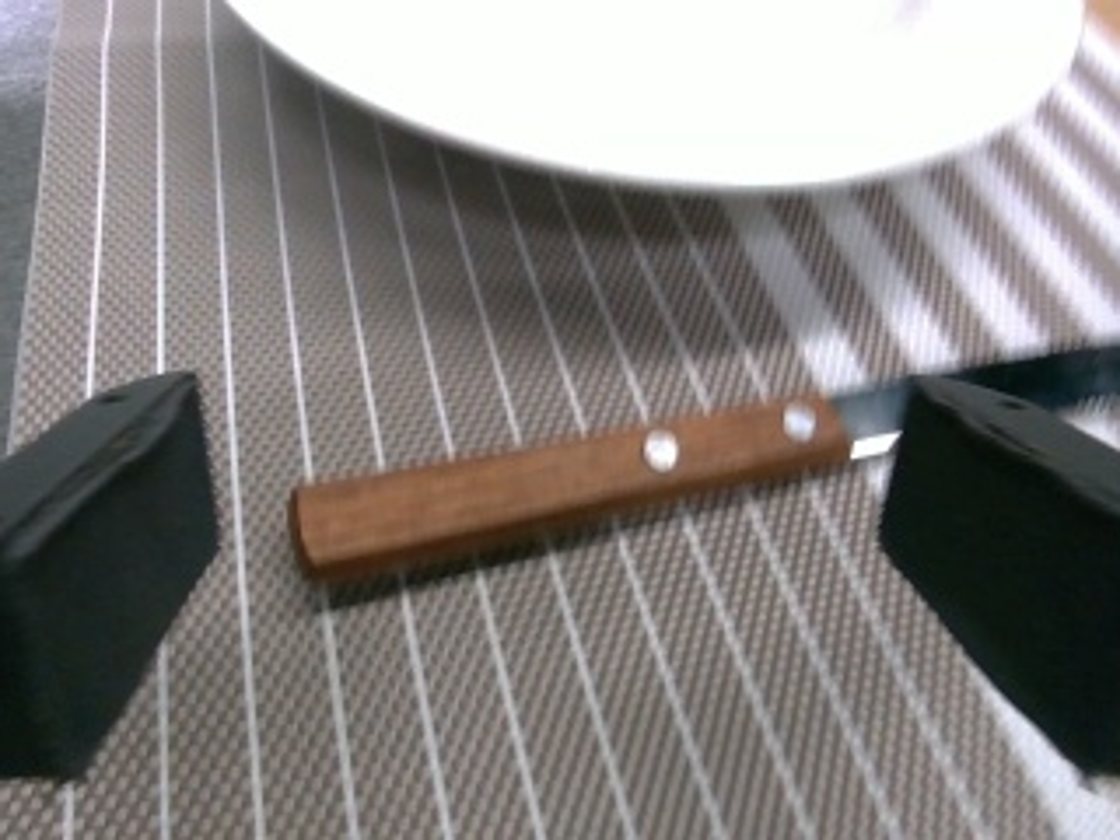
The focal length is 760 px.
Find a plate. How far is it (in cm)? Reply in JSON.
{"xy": [684, 96], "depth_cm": 19.2}
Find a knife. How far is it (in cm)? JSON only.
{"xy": [383, 523], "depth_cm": 11.9}
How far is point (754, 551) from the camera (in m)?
0.133
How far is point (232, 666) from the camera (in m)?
0.117
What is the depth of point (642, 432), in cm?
13.3
